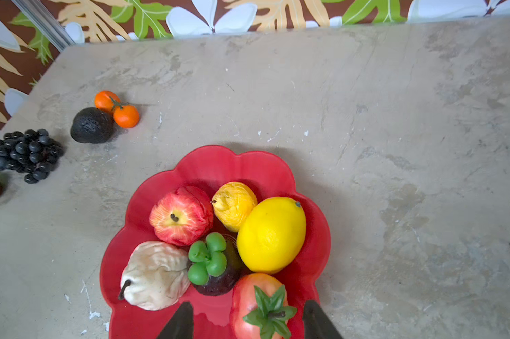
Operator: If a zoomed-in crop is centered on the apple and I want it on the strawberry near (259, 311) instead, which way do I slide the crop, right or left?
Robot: Right
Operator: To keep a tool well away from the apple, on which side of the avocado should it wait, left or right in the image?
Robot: Left
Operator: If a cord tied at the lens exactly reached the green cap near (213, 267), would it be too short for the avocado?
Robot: Yes
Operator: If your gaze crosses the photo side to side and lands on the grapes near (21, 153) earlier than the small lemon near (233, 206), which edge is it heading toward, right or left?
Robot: Right
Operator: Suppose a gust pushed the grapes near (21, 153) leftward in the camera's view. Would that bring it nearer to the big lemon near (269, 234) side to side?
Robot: No
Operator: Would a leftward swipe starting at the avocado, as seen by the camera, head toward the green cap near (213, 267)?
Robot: No
